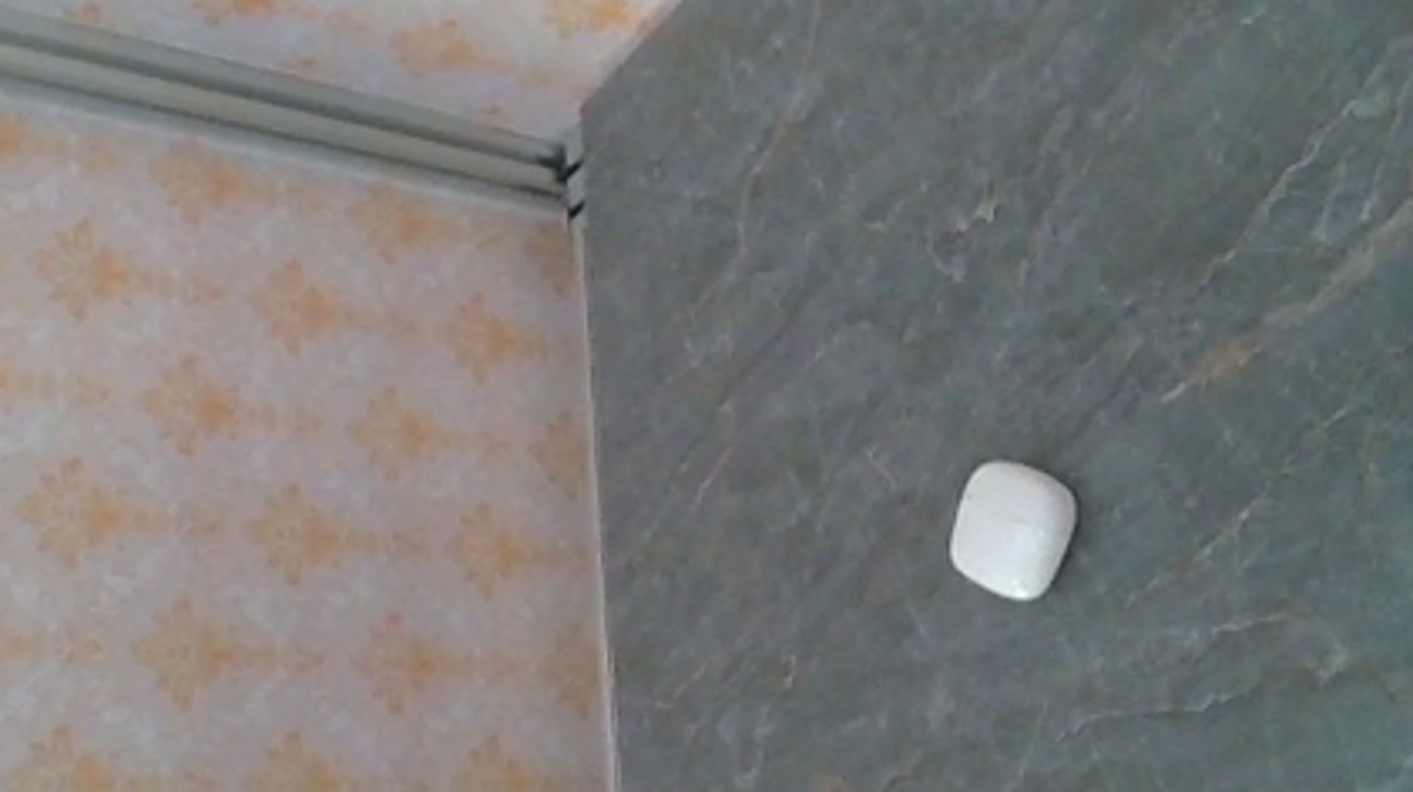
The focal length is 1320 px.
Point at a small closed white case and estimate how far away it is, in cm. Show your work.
Position in the image: (1008, 528)
Edges: (988, 592), (1035, 467)
Apparent size = sqrt((1035 - 988)^2 + (592 - 467)^2) = 134 px
Actual size: about 4.7 cm
Distance = focal length * actual size / apparent size = 1320 * 4.7 / 134 = 46.3 cm
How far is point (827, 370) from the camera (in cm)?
58.7
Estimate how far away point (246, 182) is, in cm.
79.6
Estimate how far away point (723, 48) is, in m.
0.68
